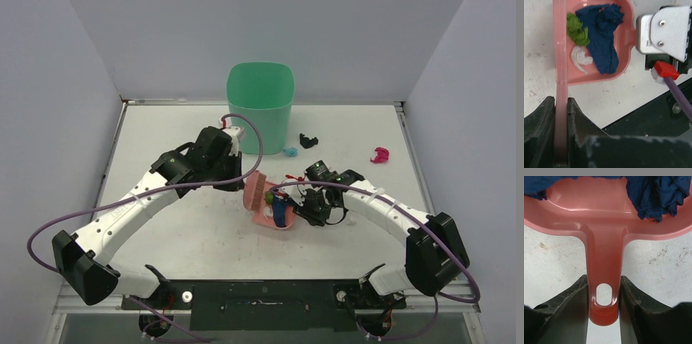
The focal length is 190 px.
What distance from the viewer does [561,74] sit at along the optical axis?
14.2 centimetres

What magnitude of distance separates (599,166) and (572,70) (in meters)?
0.294

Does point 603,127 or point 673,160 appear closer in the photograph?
point 673,160

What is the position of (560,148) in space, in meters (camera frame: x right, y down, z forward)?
(-0.027, 0.038, 0.106)

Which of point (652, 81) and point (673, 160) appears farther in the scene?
point (652, 81)

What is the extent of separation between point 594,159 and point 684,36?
192 millimetres

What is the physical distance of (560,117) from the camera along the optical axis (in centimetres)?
11.5

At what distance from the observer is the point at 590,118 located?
0.412 m

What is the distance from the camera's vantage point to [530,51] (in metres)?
0.315

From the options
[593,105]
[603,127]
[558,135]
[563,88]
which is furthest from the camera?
[603,127]

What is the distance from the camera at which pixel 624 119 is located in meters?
0.457

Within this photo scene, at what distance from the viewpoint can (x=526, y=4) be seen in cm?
29.3

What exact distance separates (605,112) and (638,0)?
0.248m

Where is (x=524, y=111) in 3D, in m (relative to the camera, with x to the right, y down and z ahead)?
(-0.158, 0.052, 0.334)

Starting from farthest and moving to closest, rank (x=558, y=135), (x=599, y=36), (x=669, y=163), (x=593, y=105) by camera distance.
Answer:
(x=593, y=105) → (x=599, y=36) → (x=558, y=135) → (x=669, y=163)

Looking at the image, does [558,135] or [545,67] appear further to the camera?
[545,67]

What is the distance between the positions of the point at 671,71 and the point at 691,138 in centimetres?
46.4

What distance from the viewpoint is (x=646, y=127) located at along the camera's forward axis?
1.622 feet

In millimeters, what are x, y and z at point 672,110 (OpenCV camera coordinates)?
(159, 66, 518)

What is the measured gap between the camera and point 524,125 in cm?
8.2

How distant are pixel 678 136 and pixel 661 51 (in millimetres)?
417

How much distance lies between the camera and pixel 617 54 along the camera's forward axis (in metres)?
0.338

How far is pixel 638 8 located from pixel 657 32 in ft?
0.770
